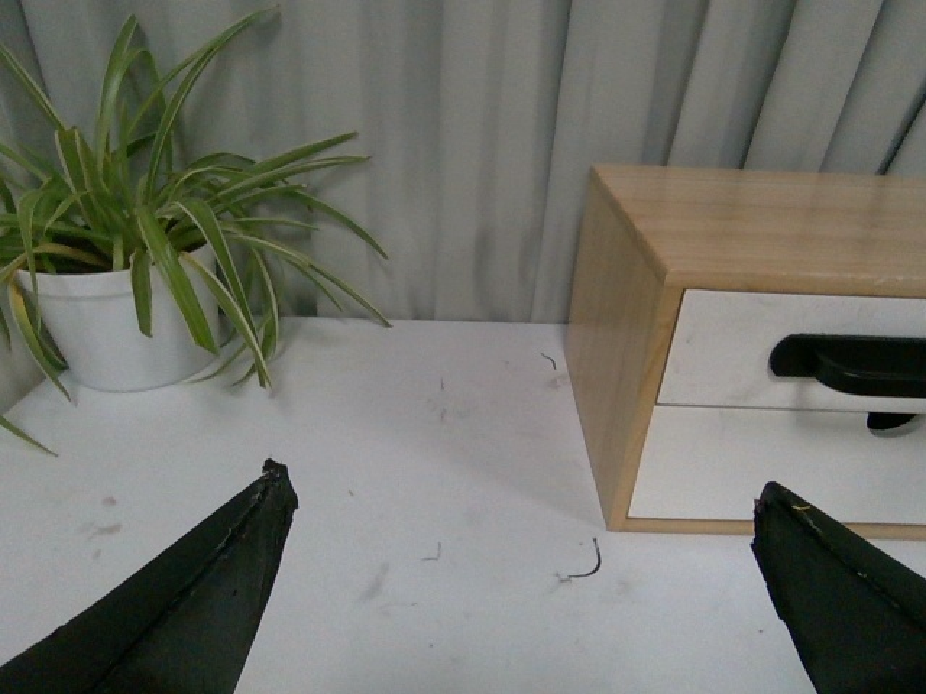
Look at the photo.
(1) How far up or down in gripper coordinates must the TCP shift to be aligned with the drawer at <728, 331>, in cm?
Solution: Down: 8.7cm
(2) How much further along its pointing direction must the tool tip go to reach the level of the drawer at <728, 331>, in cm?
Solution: 22.1cm
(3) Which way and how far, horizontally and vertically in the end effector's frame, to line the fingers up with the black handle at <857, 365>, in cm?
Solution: Right: 21.9cm, down: 10.1cm
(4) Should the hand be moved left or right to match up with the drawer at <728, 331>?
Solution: Right
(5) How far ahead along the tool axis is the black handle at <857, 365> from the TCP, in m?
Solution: 0.206m
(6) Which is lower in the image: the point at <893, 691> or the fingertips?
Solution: The point at <893, 691>
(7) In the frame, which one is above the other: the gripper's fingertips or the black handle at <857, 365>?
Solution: The black handle at <857, 365>
